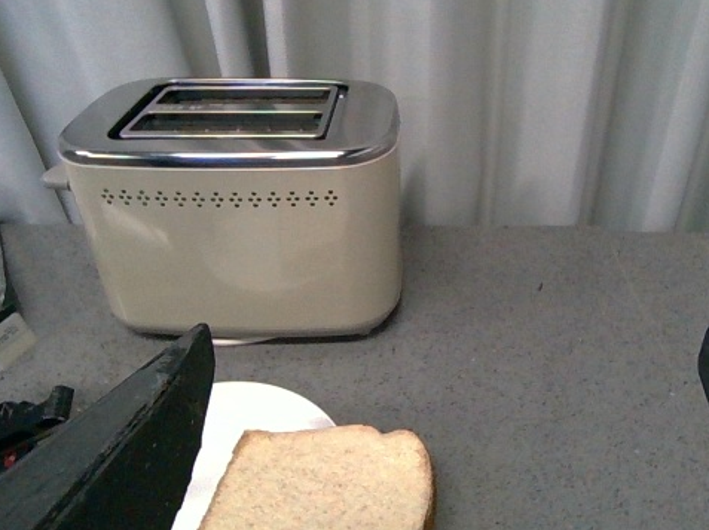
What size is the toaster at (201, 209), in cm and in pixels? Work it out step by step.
Real size ≈ 23.6 cm
Edge pixels: (79, 209), (399, 209)
Apparent size = 399 - 79 = 320 px
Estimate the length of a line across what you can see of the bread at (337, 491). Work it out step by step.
Real size ≈ 13.6 cm
Edge pixels: (216, 491), (433, 491)
Apparent size = 433 - 216 = 217 px
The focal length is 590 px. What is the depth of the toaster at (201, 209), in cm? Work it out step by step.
Depth = focal length × real size / apparent size = 590 × 23.6 / 320 = 43.5 cm
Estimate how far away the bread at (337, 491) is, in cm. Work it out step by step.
Depth = focal length × real size / apparent size = 590 × 13.6 / 217 = 37.0 cm
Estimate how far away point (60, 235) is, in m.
0.646
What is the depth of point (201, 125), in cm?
44.5
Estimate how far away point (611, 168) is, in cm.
66.4
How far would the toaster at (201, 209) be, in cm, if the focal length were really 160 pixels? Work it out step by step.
Depth = focal length × real size / apparent size = 160 × 23.6 / 320 = 11.8 cm
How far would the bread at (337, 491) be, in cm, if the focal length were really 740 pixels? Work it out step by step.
Depth = focal length × real size / apparent size = 740 × 13.6 / 217 = 46.4 cm
